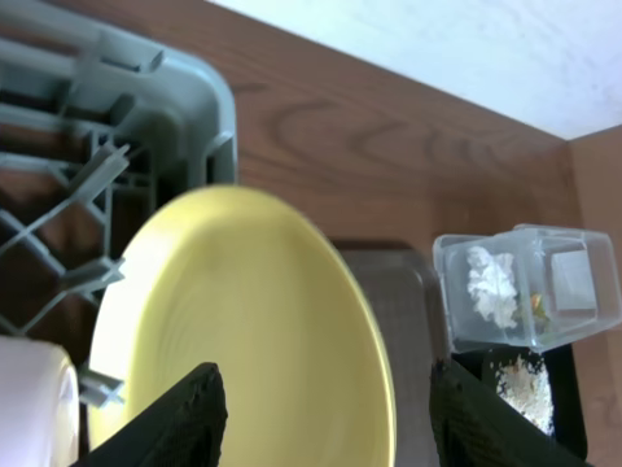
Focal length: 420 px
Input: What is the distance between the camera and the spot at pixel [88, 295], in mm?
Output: roughly 246 mm
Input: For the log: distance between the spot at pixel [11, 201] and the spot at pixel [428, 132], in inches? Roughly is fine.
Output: roughly 18 in
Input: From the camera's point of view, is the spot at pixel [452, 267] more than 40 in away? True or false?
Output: false
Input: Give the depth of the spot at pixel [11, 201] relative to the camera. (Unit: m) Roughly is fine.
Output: roughly 0.23 m
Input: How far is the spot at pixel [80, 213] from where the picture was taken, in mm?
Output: roughly 253 mm
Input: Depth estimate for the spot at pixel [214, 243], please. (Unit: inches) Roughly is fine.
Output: roughly 8 in
